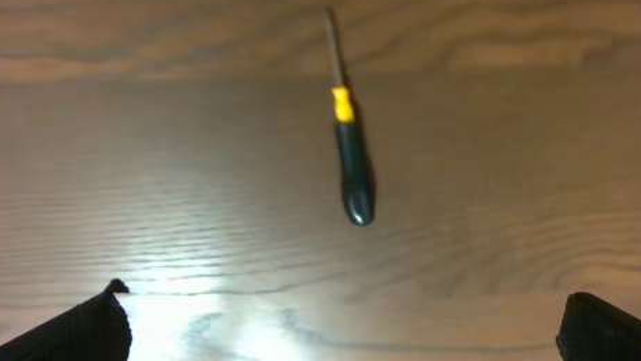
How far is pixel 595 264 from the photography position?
35.3cm

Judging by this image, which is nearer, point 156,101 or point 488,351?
point 156,101

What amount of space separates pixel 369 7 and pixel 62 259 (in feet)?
0.958

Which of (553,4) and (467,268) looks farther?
(467,268)

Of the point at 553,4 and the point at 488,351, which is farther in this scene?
the point at 488,351

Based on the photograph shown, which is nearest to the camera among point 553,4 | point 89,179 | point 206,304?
point 553,4

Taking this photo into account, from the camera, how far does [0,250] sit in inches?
13.59

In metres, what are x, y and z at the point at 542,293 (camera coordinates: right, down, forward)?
(0.179, 0.091, 0.358)

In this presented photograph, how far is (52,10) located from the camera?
0.306 m

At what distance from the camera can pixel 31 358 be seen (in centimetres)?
7.2

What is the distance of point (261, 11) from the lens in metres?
0.307

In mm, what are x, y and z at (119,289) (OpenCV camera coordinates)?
(-153, 83, 353)

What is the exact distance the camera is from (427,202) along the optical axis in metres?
0.339

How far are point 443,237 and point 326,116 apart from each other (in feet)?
0.425

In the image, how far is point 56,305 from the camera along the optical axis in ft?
1.168

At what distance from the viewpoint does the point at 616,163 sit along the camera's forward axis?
1.095 ft

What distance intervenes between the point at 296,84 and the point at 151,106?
103mm

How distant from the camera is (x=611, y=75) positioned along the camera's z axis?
31.9cm

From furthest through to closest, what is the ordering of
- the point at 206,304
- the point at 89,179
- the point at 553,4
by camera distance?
the point at 206,304 > the point at 89,179 > the point at 553,4

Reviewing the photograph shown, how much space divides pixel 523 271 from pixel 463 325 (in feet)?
0.213

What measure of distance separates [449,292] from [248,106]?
8.29 inches

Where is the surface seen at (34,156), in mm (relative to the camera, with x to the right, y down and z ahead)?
(-204, -17, 329)

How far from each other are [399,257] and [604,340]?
275mm
